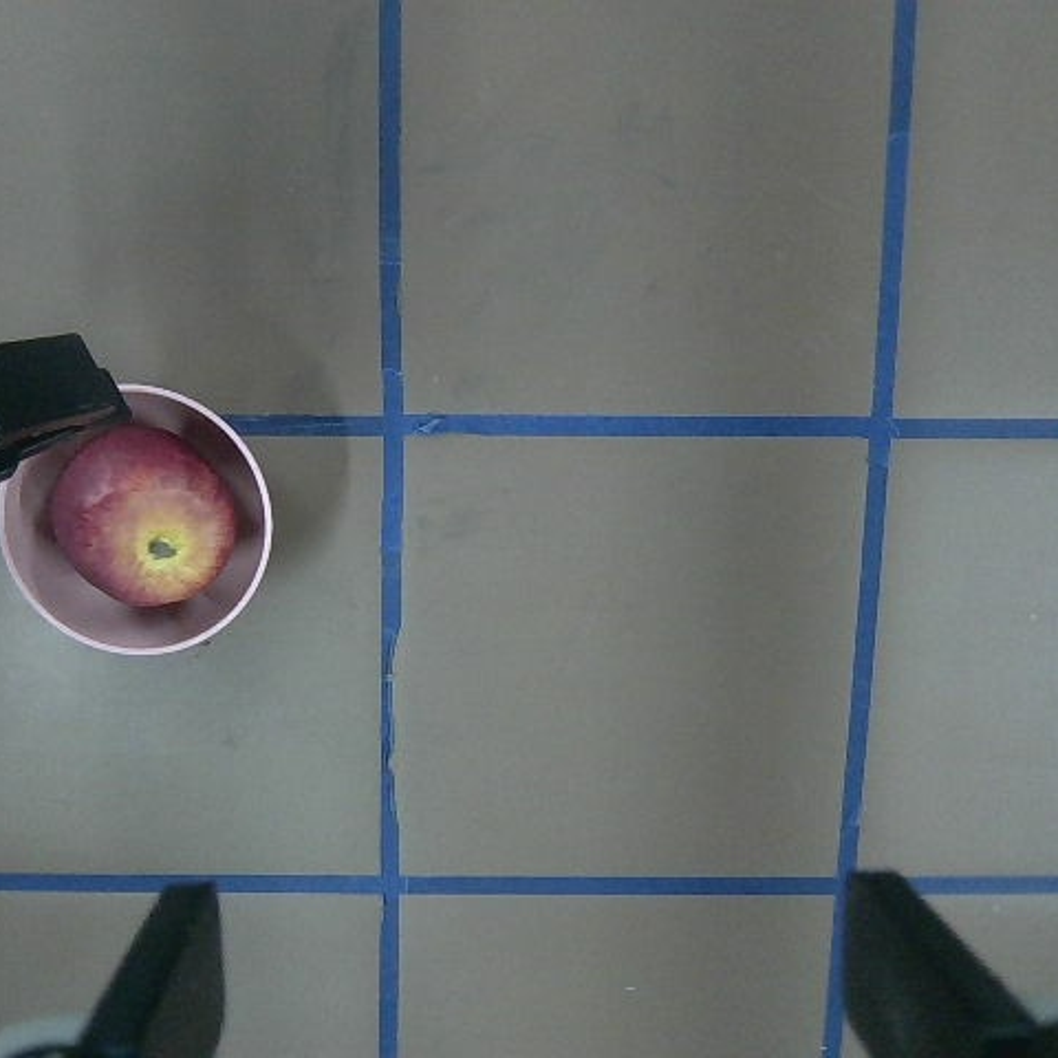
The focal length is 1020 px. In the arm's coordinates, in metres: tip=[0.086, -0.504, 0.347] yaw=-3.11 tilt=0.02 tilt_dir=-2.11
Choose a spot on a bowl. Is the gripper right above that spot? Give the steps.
Bowl: at (115, 627)
Where the gripper would land: (474, 584)
Error right in the picture: about -0.166 m
Error up in the picture: about -0.011 m
Picture right, in the arm's axes = (cos(yaw), sin(yaw)) = (cos(-3.11), sin(-3.11)) = (-1.000, -0.032)
Picture up, in the arm's axes = (-sin(yaw), cos(yaw)) = (0.032, -1.000)
Move = error right * picture right + error up * picture up = -0.166 * (-1.000, -0.032) + (-0.011) * (0.032, -1.000) = (0.166, 0.016) m
Goal = tip + move = (0.086, -0.504) + (0.166, 0.016) = (0.252, -0.488) m
Length of the move = sqrt(0.166^2 + 0.016^2) = 0.167 m
Lined up (within 0.02 m)? 0.167 >= 0.02, so no
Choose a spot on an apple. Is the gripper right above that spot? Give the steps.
Apple: at (139, 508)
Where the gripper would land: (474, 584)
Error right in the picture: about -0.146 m
Error up in the picture: about 0.046 m
Picture right, in the arm's axes = (cos(yaw), sin(yaw)) = (cos(-3.11), sin(-3.11)) = (-1.000, -0.032)
Picture up, in the arm's axes = (-sin(yaw), cos(yaw)) = (0.032, -1.000)
Move = error right * picture right + error up * picture up = -0.146 * (-1.000, -0.032) + 0.046 * (0.032, -1.000) = (0.147, -0.041) m
Goal = tip + move = (0.086, -0.504) + (0.147, -0.041) = (0.233, -0.545) m
Length of the move = sqrt(0.147^2 + (-0.041)^2) = 0.153 m
Lined up (within 0.02 m)? 0.153 >= 0.02, so no
